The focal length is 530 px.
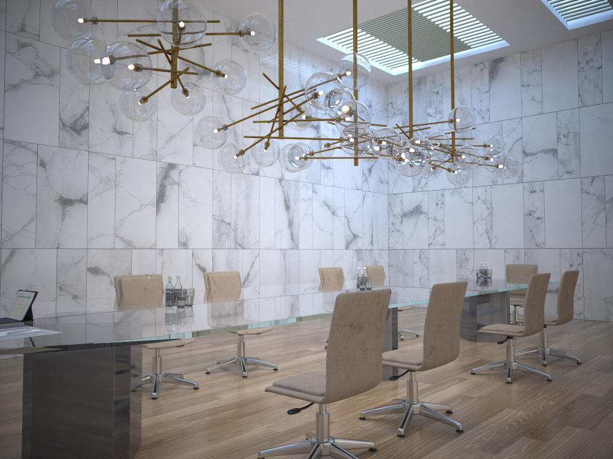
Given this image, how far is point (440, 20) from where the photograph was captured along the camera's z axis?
893 centimetres

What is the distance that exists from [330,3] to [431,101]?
4.07 m

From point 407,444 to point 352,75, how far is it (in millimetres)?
2667

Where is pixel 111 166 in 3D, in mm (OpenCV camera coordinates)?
(-2587, -836, 7027)

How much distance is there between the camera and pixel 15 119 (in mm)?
6163

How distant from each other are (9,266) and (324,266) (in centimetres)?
563

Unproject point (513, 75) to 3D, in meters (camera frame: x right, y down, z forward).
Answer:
(3.99, -2.97, 10.22)

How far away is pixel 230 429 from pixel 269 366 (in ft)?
5.90

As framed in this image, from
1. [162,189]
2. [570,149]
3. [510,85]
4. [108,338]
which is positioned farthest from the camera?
[510,85]

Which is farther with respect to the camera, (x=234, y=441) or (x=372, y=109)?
(x=372, y=109)

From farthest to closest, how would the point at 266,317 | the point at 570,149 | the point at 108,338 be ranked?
the point at 570,149 → the point at 266,317 → the point at 108,338

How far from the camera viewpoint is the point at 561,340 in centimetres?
710

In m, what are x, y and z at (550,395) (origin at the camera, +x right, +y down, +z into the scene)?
(2.03, 1.38, 4.42)

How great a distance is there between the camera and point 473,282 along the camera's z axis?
6.29 m

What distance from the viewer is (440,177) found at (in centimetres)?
1118

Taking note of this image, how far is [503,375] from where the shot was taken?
5.13 meters

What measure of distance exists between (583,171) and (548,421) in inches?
270

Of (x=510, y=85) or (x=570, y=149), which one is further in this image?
(x=510, y=85)

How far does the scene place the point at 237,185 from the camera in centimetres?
868

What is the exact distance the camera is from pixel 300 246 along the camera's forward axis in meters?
9.76

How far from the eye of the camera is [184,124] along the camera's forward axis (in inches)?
312

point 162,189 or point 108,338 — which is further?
point 162,189

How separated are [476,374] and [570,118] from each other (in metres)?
6.31
